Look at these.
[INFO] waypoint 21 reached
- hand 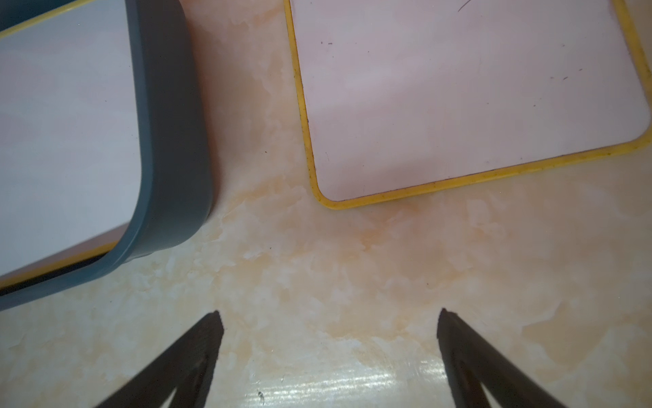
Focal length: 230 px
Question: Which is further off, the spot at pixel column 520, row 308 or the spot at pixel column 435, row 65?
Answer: The spot at pixel column 435, row 65

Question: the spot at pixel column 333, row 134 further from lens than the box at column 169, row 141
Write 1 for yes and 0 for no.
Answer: 1

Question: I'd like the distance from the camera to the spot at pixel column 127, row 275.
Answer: 8.1in

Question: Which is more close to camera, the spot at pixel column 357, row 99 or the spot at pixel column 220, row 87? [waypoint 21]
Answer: The spot at pixel column 357, row 99

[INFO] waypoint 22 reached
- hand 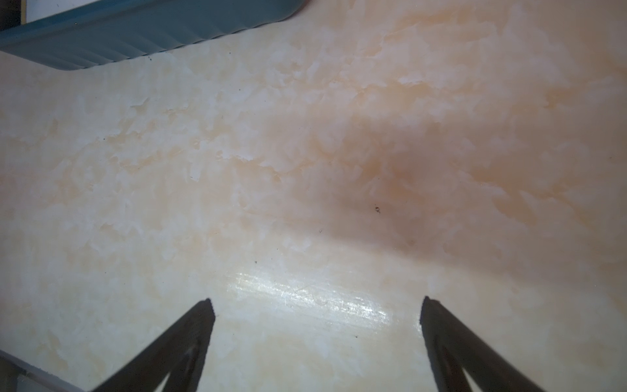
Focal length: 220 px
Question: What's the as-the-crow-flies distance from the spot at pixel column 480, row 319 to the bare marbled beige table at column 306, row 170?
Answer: 6.4in

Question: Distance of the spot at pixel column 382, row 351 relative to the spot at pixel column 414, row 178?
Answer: 5.0in

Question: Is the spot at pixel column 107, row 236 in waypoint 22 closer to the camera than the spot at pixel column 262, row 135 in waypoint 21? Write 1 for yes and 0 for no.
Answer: 0

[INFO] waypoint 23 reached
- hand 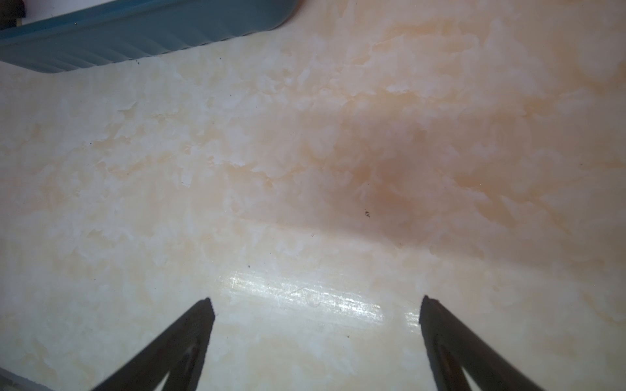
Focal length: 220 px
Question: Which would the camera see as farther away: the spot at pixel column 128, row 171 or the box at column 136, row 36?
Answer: The spot at pixel column 128, row 171

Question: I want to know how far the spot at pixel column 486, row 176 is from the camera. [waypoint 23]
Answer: 6.4in

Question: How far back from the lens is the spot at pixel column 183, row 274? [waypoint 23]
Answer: 8.4in

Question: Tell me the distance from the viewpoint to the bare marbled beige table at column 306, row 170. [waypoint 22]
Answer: 7.4in

